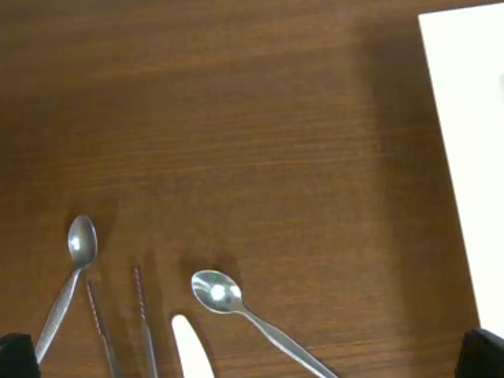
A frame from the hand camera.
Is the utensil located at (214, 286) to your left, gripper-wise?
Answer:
Yes
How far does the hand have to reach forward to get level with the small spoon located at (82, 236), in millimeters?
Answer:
234
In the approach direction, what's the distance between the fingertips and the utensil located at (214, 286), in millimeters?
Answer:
198
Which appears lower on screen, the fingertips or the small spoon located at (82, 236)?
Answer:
The fingertips
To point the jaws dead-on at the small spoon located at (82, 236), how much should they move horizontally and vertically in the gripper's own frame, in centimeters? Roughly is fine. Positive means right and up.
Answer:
-13, -11
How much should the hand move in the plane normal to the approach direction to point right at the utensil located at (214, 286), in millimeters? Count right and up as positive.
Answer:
-28, -132
